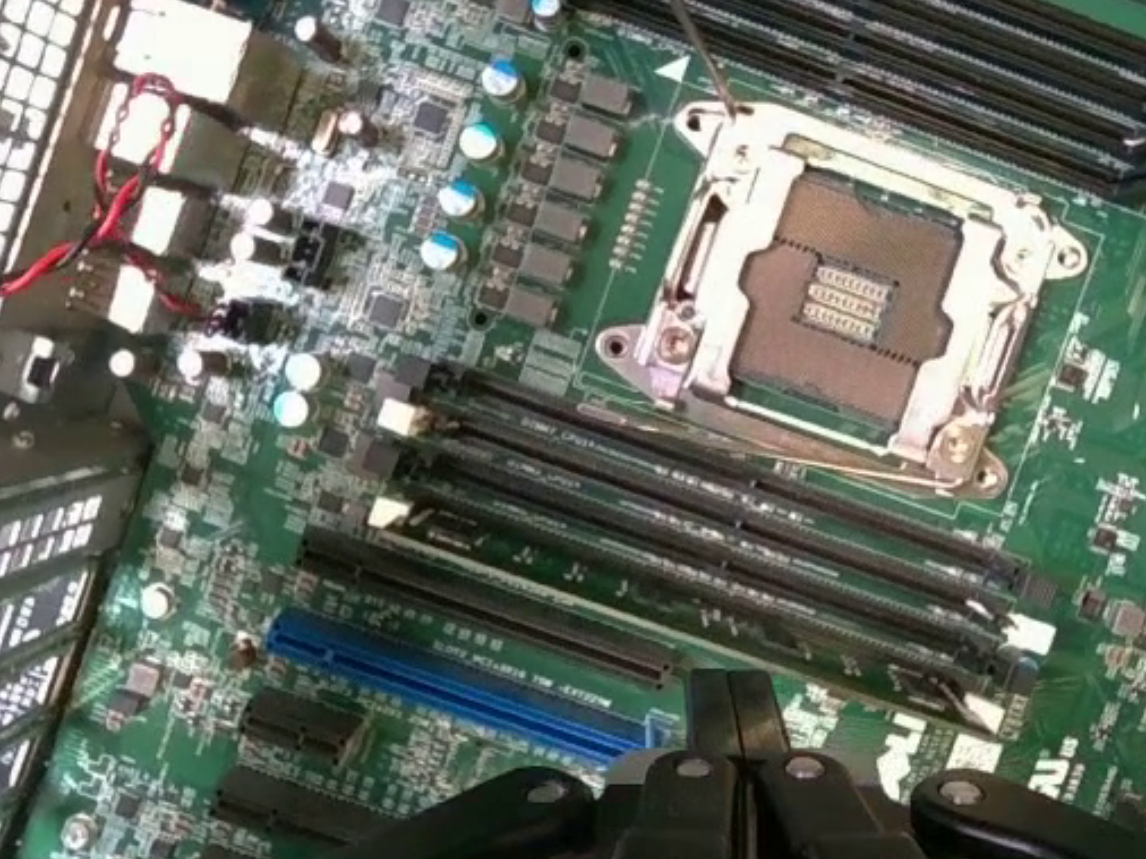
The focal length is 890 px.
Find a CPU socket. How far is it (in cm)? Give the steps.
Pixel: (859, 293)
Edge pixels: (673, 246), (1012, 367)
Size in pixels = √((1012 - 673)² + (367 - 246)²) = 360 px
Physical size ≈ 8.5 cm
Depth = focal length · physical size / size in pixels = 890 · 8.5 / 360 = 21.0 cm
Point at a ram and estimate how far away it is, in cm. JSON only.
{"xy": [687, 588], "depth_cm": 20.7}
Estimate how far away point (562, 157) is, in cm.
20.4
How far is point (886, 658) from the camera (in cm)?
20.9
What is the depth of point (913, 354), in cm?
21.0
